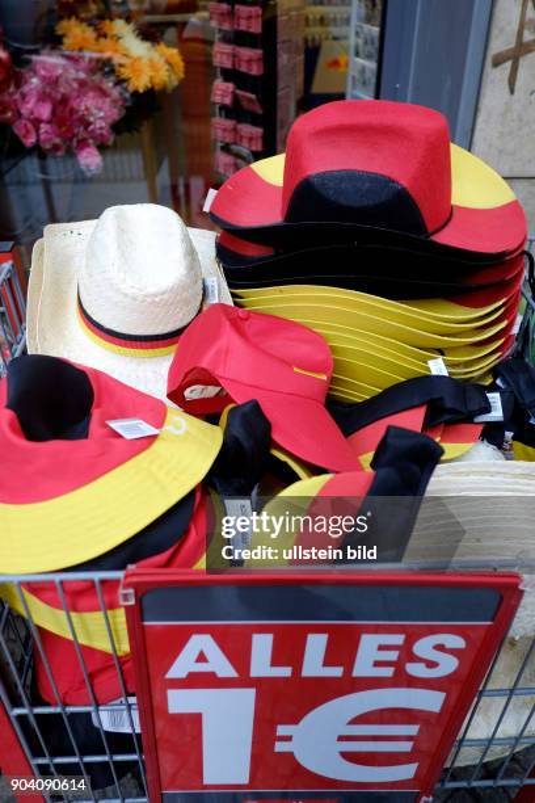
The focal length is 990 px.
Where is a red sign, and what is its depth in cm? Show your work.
Pixel: (311, 681)
Edge pixels: (143, 702), (492, 655)
Size in the image = sqrt((492 - 143)**2 + (702 - 655)**2) = 352 px
True size ~ 32.9 cm
Depth = focal length * true size / size in the image = 990 * 32.9 / 352 = 92.5 cm
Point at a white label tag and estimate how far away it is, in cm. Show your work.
Pixel: (240, 513)
Edge pixels: (237, 499), (243, 547)
Size in the image = sqrt((243 - 237)**2 + (547 - 499)**2) = 48 px
True size ~ 4.6 cm
Depth = focal length * true size / size in the image = 990 * 4.6 / 48 = 94.9 cm
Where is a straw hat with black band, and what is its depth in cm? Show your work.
Pixel: (122, 290)
Edge pixels: (28, 332), (214, 251)
Size in the image = sqrt((214 - 28)**2 + (332 - 251)**2) = 203 px
True size ~ 25.6 cm
Depth = focal length * true size / size in the image = 990 * 25.6 / 203 = 124.8 cm
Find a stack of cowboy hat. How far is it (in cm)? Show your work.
Pixel: (379, 243)
Edge pixels: (248, 167), (513, 324)
Size in the image = sqrt((513 - 248)**2 + (324 - 167)**2) = 308 px
True size ~ 37.1 cm
Depth = focal length * true size / size in the image = 990 * 37.1 / 308 = 119.2 cm
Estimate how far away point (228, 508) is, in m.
0.94
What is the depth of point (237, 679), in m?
0.92
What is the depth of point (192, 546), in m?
0.94
